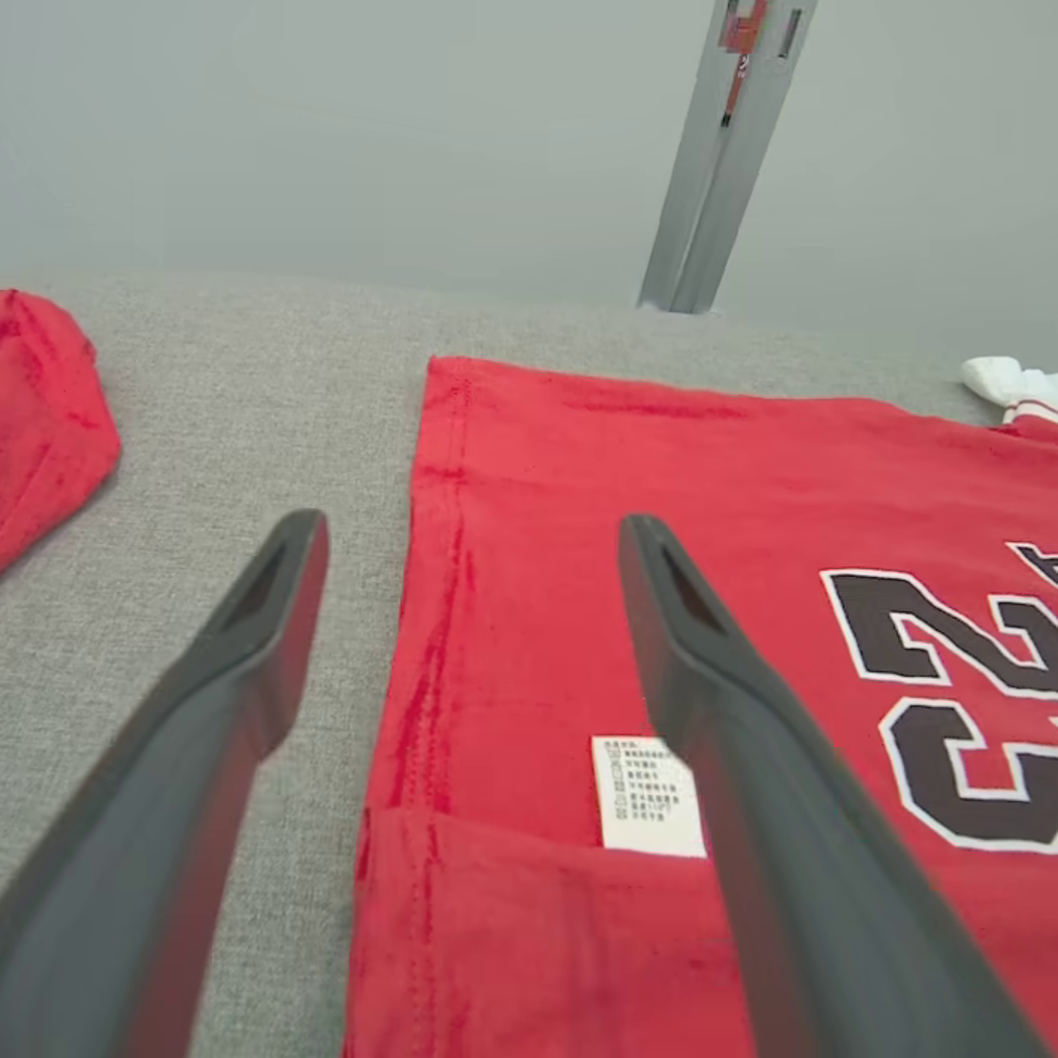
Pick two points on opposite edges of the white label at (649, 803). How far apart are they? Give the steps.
Real size ≈ 2.9 cm
Edge pixels: (641, 737), (655, 853)
Size in pixels = √((655 − 641)² + (853 − 737)²) = 117 px
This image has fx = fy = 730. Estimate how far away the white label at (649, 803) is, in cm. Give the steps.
Depth = focal length × real size ÷ size in pixels = 730 × 2.9 ÷ 117 = 18.1 cm
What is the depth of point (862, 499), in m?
0.280
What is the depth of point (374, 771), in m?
0.182
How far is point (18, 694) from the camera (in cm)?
19.9
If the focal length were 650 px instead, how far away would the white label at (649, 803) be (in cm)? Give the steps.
Depth = focal length × real size ÷ size in pixels = 650 × 2.9 ÷ 117 = 16.1 cm
